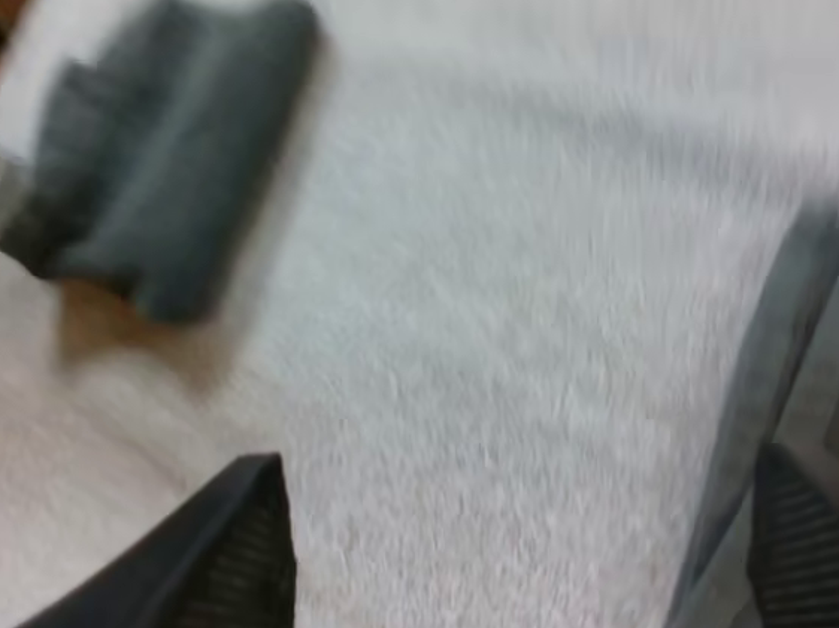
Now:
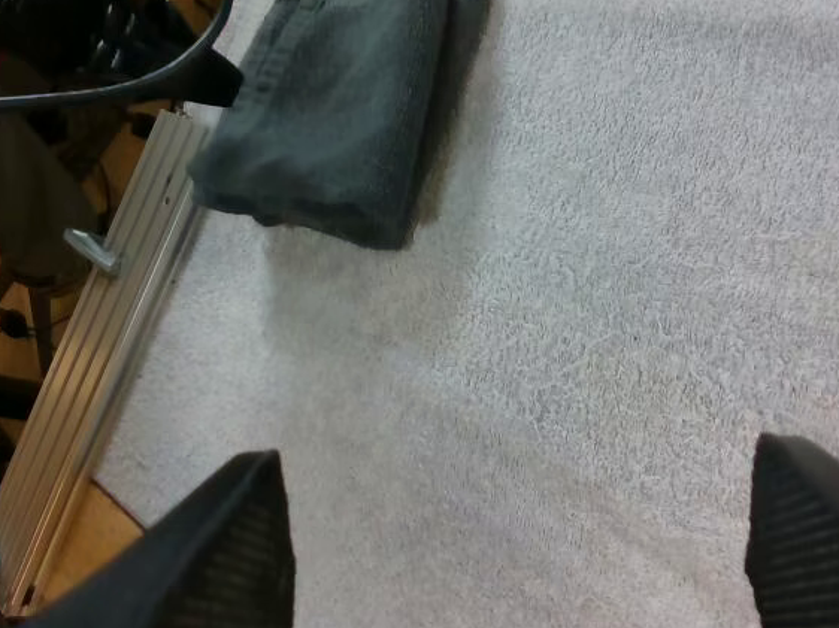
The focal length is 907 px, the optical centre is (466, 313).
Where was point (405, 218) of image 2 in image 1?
[215, 287]
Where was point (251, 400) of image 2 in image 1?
[23, 485]
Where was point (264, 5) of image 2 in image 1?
[73, 22]
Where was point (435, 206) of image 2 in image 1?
[250, 276]
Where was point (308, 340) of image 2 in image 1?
[94, 419]
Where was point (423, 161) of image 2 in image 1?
[239, 223]
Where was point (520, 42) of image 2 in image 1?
[354, 100]
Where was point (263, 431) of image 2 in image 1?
[35, 524]
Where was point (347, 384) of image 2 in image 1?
[135, 475]
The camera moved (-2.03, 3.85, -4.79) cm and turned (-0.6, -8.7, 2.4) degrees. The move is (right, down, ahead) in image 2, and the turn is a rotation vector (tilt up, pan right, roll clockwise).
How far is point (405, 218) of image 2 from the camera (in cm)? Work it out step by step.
Match in image 1: (215, 287)
Lens distortion: small
Corrected for the turn = (215, 287) rotated by (0.6, 8.7, -2.4) degrees = (357, 286)
Disparity in y = 286 − 218 = 68 px
Pixels from centre = 286 − 313 = -27 px
Depth = (focal length × move down − pixels from centre × move ahead) ÷ disparity = (907 × 3.85 − (-27) × (-4.79)) ÷ 68 = (3491.95 − 129.33) ÷ 68 = 3362.62 ÷ 68 = 49.5 cm
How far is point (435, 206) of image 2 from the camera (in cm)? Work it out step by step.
Match in image 1: (250, 276)
Lens distortion: small
Corrected for the turn = (250, 276) rotated by (0.6, 8.7, -2.4) degrees = (390, 273)
Disparity in y = 273 − 206 = 67 px
Pixels from centre = 273 − 313 = -40 px
Depth = (focal length × move down − pixels from centre × move ahead) ÷ disparity = (907 × 3.85 − (-40) × (-4.79)) ÷ 67 = (3491.95 − 191.6) ÷ 67 = 3300.35 ÷ 67 = 49.3 cm
